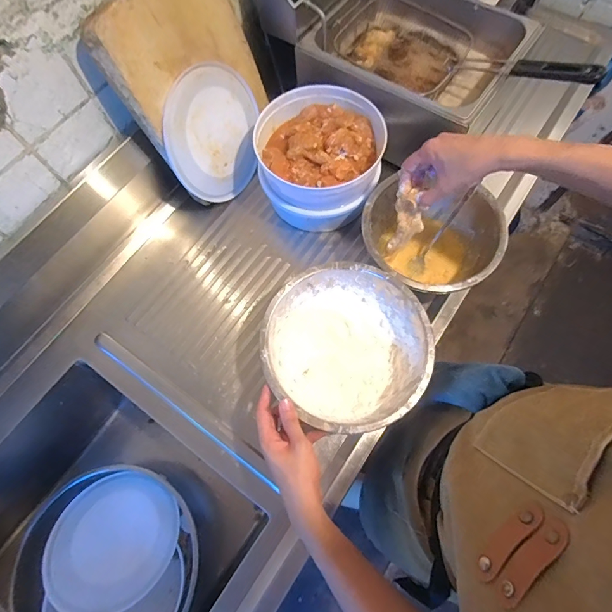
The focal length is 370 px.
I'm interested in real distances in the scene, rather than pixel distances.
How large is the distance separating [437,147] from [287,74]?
43.0 cm

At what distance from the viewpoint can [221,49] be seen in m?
0.586

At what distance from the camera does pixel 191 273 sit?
2.174 ft

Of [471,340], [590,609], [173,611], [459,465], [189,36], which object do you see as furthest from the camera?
[471,340]

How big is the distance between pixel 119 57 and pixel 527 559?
0.661 meters

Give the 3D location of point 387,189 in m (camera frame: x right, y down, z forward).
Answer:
(0.132, -0.189, 0.595)

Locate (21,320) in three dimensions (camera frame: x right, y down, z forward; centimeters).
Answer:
(-52.8, 2.6, 68.0)

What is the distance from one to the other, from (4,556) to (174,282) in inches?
26.08

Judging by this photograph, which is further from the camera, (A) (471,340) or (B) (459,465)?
(A) (471,340)

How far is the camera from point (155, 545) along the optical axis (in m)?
0.627

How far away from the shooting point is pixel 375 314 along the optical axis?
599mm

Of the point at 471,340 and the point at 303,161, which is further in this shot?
the point at 471,340

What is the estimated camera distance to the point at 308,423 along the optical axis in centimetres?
46.9

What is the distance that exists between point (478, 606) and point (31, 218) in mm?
693

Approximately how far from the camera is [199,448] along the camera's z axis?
1.809 ft

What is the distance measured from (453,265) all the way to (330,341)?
25.0cm

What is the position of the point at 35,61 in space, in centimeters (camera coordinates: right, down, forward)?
(-32.6, -29.5, 44.3)

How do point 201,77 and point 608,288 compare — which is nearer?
point 201,77

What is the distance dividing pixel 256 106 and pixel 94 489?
75.5 centimetres

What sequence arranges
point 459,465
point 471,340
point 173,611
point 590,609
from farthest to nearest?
point 471,340 → point 173,611 → point 459,465 → point 590,609

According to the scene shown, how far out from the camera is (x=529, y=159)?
1.320 feet

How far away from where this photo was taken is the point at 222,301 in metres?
0.643

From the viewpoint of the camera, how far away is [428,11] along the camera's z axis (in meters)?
0.670
